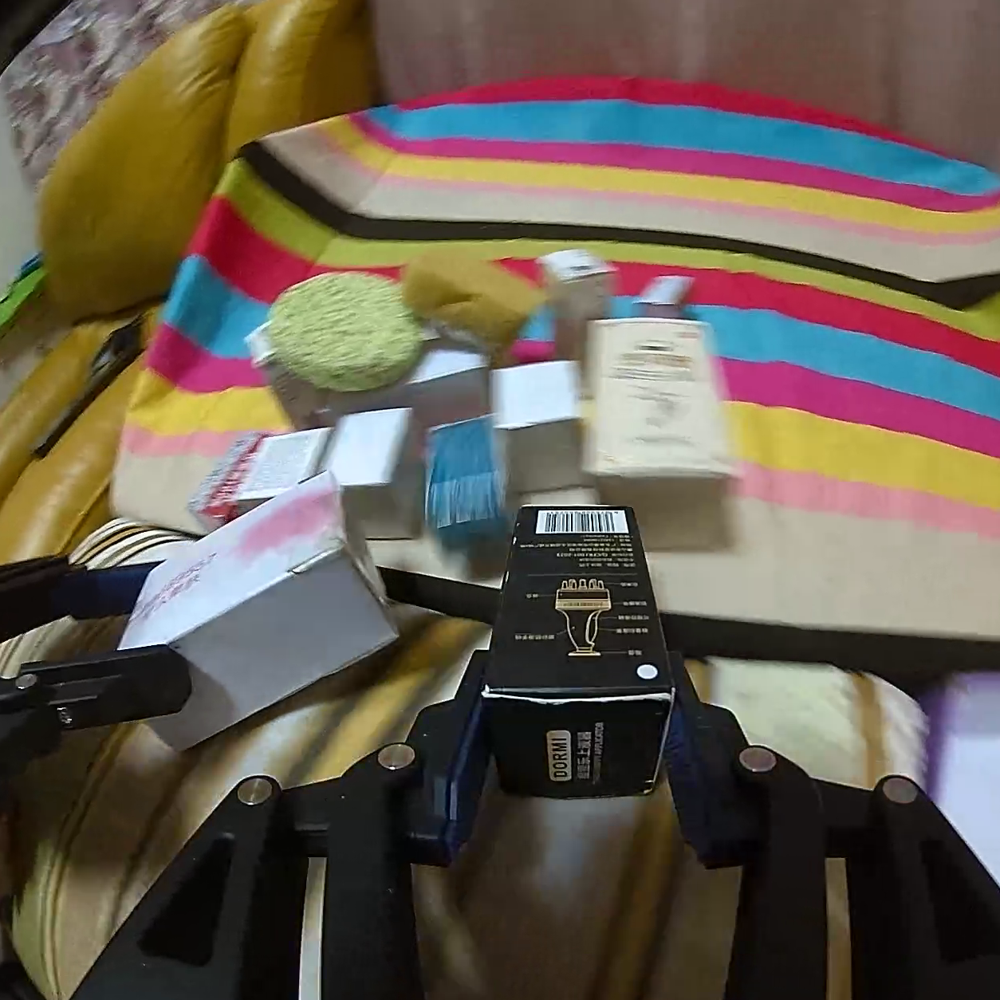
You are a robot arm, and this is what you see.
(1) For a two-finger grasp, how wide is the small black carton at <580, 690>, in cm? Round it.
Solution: Around 4 centimetres
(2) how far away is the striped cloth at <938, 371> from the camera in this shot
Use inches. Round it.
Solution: Around 11 inches
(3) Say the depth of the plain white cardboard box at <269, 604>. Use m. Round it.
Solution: Around 0.10 metres
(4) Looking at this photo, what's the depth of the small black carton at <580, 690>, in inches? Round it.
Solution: Around 4 inches
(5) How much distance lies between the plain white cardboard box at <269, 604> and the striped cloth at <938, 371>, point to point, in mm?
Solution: Around 403 millimetres
